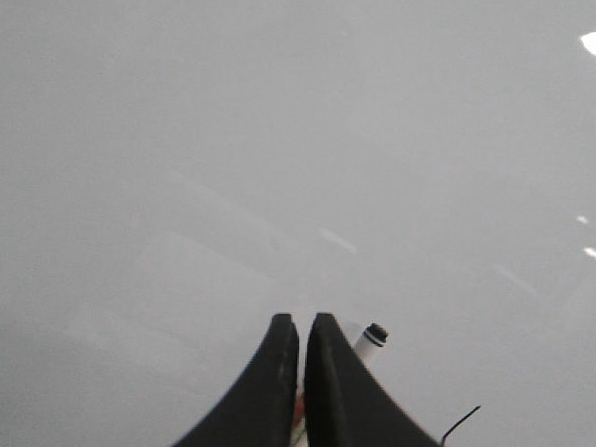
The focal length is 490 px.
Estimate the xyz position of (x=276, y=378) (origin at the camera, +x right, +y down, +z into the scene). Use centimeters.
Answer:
(-0.4, 2.6, 8.5)

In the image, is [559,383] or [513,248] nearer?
[513,248]

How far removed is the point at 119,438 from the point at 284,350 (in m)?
0.278

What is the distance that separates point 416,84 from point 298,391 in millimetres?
264

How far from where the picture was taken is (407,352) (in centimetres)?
37.5

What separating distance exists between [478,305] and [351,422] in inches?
13.41

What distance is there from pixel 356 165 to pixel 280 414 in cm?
25.1

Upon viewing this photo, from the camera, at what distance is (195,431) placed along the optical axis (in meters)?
0.070

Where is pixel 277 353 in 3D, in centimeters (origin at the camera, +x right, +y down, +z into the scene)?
(-0.4, 2.4, 9.4)

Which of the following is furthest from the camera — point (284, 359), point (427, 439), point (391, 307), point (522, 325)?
point (522, 325)

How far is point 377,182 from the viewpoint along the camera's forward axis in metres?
0.323

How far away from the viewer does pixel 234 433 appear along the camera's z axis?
69 mm

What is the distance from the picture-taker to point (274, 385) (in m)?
0.083

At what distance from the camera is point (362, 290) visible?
0.346 meters

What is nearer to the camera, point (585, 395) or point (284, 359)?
point (284, 359)

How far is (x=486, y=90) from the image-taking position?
13.09 inches

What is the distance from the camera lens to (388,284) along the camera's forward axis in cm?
35.0

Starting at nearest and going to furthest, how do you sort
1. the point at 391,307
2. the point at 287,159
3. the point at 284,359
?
1. the point at 284,359
2. the point at 287,159
3. the point at 391,307

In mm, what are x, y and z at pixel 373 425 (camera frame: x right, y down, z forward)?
(11, 29, 72)

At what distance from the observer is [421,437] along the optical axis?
2.70 inches

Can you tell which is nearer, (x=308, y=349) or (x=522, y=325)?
(x=308, y=349)

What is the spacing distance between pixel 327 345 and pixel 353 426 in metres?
0.026

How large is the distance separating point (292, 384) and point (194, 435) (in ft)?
0.063
